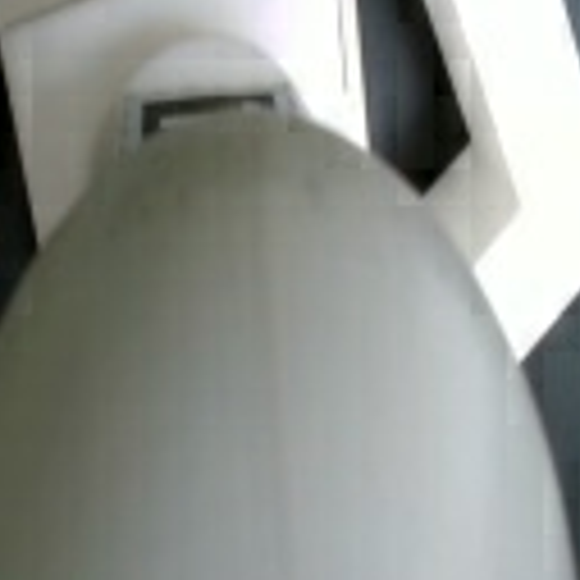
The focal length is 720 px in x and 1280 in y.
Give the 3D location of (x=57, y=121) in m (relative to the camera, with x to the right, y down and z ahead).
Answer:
(-0.039, -0.016, 0.116)

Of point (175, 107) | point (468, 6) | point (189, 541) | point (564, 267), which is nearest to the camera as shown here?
point (189, 541)

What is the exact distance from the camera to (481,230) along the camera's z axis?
180 millimetres

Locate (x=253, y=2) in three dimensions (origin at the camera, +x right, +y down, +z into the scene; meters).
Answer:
(-0.006, -0.027, 0.118)

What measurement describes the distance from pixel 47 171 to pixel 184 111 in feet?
0.091

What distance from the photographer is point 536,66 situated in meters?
0.166

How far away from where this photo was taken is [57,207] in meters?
0.120

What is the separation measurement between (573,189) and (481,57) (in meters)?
0.031

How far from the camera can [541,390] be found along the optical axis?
0.741 ft

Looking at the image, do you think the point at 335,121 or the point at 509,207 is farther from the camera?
the point at 509,207

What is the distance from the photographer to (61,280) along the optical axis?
2.25 inches

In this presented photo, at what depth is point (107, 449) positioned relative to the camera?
0.164ft

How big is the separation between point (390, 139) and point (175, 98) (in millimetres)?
100

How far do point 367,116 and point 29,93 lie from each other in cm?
10.2

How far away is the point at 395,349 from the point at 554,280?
137mm

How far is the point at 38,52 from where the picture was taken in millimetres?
113

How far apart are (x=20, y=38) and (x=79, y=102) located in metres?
0.011

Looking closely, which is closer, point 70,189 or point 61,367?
point 61,367

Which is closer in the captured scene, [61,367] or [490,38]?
[61,367]

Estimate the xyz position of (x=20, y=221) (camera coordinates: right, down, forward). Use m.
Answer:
(-0.071, -0.010, 0.185)

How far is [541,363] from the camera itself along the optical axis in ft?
0.733

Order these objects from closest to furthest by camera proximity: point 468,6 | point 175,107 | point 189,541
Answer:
point 189,541, point 175,107, point 468,6

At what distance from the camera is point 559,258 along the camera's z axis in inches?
7.06
